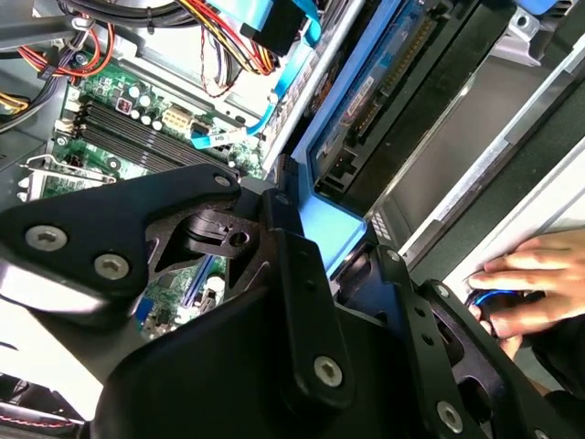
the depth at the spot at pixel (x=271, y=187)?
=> 4.9 inches
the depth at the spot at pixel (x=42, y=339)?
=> 2.4 inches
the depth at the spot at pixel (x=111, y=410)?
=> 2.0 inches
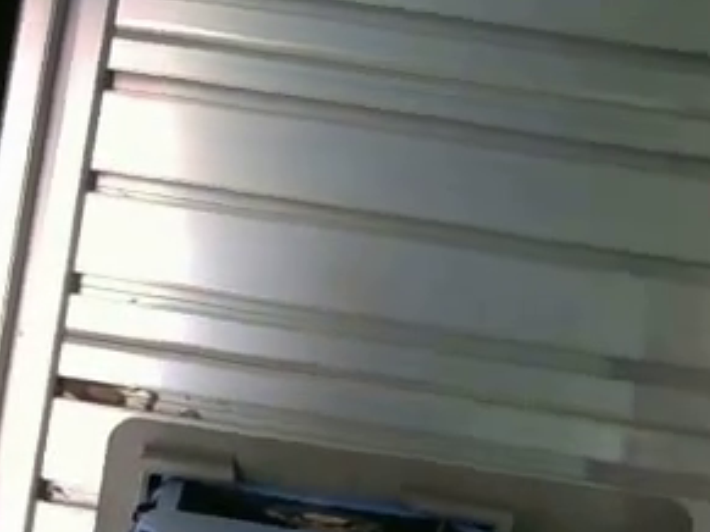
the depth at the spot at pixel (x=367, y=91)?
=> 14.9 inches
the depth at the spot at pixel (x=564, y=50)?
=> 15.4 inches
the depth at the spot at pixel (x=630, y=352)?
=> 15.1 inches
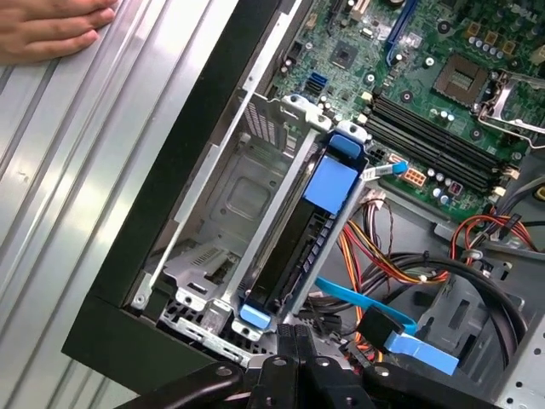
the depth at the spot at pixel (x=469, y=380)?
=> 9.7 inches
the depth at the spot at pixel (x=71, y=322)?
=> 13.8 inches
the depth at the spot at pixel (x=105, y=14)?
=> 13.2 inches
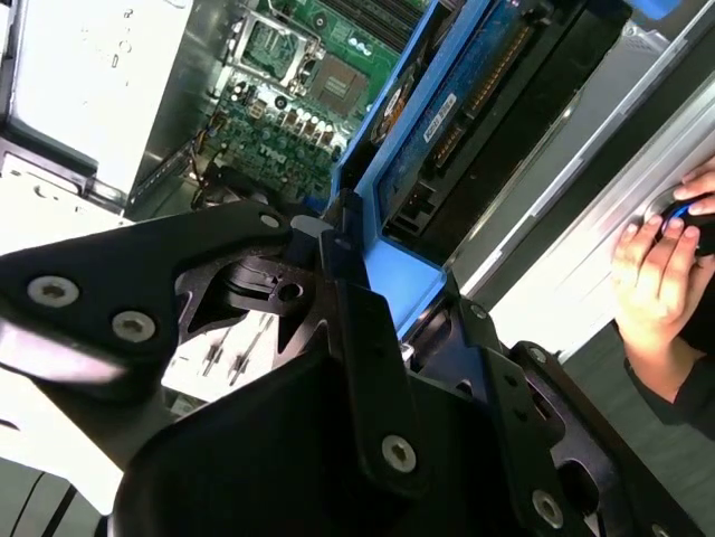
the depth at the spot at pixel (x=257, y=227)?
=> 4.1 inches
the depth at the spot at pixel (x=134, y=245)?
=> 3.2 inches
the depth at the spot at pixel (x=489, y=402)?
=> 3.5 inches
